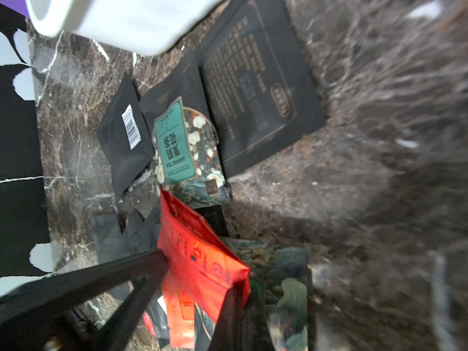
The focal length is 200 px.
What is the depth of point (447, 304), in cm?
6.8
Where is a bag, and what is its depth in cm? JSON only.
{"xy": [263, 102], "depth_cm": 9.5}
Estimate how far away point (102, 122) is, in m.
0.21
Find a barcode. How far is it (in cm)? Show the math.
Position in the image: (134, 137)
Opposite edges: (126, 108), (136, 145)
Apparent size = √((136 - 126)² + (145 - 108)²) = 38 px
True size ≈ 3.5 cm
Distance = focal length × true size / apparent size = 200 × 3.5 / 38 = 18.4 cm
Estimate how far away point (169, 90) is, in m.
0.14
